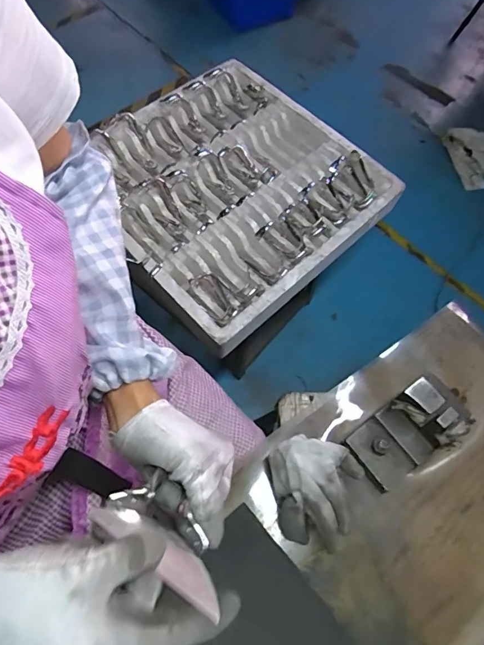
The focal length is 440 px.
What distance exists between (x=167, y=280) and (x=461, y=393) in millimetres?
516

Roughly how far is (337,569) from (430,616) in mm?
90

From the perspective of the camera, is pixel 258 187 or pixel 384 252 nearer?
pixel 258 187

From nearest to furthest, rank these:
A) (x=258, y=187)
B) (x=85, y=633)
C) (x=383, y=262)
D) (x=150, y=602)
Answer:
(x=85, y=633) < (x=150, y=602) < (x=258, y=187) < (x=383, y=262)

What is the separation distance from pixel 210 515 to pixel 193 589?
0.139 feet

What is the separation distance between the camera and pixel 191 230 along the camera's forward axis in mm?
922

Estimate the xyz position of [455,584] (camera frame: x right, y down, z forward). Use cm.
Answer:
(20.3, 24.9, 45.1)

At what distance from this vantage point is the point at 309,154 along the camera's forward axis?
975mm

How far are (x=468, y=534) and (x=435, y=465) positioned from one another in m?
0.068

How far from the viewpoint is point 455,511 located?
18.75 inches

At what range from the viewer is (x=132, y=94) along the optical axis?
196.1 cm

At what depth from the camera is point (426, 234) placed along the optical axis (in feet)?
6.498

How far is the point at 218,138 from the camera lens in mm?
977

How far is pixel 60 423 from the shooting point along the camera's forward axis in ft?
0.870

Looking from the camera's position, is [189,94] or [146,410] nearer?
[146,410]

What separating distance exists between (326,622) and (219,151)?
84.4 cm

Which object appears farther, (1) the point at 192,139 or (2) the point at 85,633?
(1) the point at 192,139

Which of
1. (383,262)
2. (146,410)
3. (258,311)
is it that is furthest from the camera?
(383,262)

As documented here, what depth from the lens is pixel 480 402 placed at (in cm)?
52.4

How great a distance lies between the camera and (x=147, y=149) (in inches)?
38.34

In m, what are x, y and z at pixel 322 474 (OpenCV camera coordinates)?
(0.074, 0.139, 0.424)

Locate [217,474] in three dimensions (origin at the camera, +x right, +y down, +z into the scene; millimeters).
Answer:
(-17, 105, 318)

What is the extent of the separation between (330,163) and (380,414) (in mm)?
678
